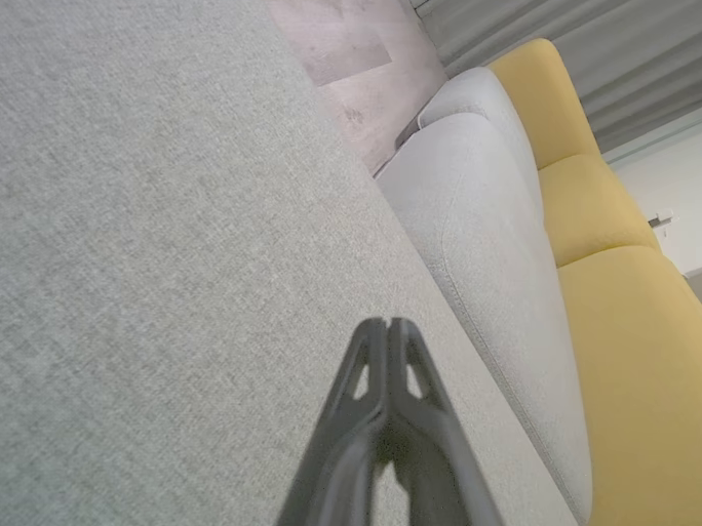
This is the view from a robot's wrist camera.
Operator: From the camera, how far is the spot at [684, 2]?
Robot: 115.3 in.
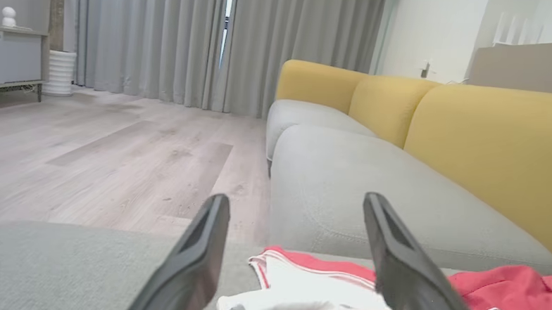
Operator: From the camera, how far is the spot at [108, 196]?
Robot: 51.8 in.
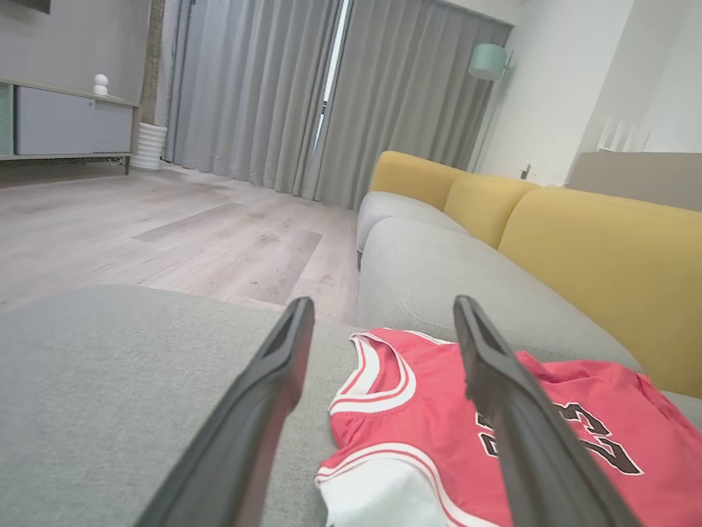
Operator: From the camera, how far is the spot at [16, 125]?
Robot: 67.7 in.
